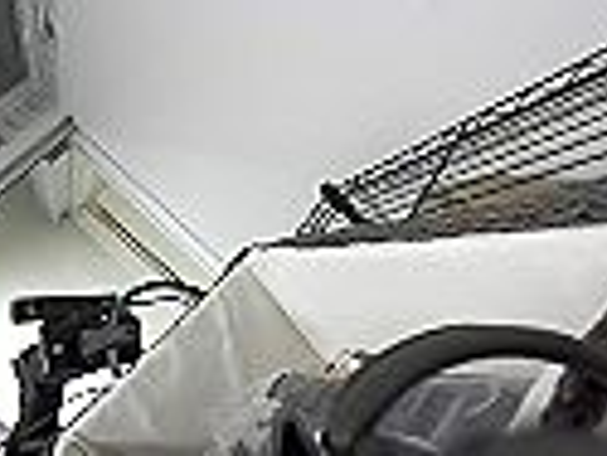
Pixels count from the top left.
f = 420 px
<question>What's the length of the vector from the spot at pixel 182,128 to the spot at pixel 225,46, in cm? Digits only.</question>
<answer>36.6</answer>
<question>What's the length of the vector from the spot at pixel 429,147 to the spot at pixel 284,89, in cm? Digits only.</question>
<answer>28.7</answer>
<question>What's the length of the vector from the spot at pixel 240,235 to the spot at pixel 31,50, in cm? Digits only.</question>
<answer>87.3</answer>
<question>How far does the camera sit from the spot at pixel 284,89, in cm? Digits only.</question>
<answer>80.7</answer>
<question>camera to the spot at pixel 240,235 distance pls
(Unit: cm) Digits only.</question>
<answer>140.7</answer>
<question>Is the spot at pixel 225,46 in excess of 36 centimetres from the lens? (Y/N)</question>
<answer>Y.</answer>
